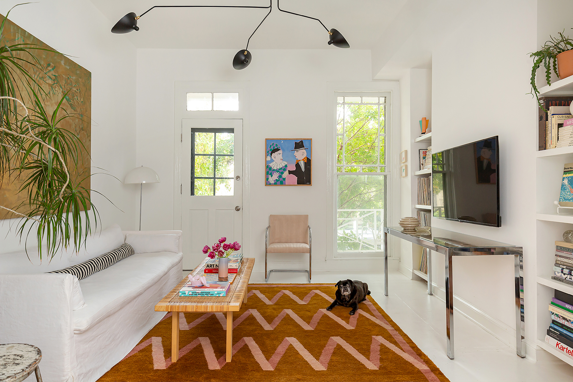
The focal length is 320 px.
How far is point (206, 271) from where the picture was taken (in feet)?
8.46

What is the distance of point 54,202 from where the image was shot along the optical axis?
5.19 ft

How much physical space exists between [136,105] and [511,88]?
4.20 meters

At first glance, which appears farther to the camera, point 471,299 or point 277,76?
point 277,76

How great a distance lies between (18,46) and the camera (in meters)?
2.38

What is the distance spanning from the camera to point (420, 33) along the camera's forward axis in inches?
128

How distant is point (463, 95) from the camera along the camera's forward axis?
9.14ft

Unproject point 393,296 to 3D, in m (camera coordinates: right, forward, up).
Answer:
(1.09, 3.30, -1.08)

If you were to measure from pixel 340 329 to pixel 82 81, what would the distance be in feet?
10.7

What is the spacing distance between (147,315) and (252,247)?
1994mm

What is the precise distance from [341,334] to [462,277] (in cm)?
125

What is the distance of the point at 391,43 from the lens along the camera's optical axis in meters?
3.76

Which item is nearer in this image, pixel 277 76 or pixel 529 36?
pixel 529 36

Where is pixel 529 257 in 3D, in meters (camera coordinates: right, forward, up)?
(1.56, 2.07, -0.43)

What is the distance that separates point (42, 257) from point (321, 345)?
200cm

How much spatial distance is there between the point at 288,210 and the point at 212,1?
2.58 metres

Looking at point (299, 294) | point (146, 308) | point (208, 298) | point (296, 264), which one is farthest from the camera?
point (296, 264)

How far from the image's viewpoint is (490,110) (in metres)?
2.46

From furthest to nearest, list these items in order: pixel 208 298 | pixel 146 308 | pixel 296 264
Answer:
pixel 296 264, pixel 146 308, pixel 208 298

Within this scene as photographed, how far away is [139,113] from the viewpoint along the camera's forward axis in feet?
14.4

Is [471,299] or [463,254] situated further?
[471,299]

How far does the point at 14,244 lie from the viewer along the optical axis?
236 centimetres

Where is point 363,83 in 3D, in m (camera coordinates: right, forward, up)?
(1.06, 4.44, 1.48)
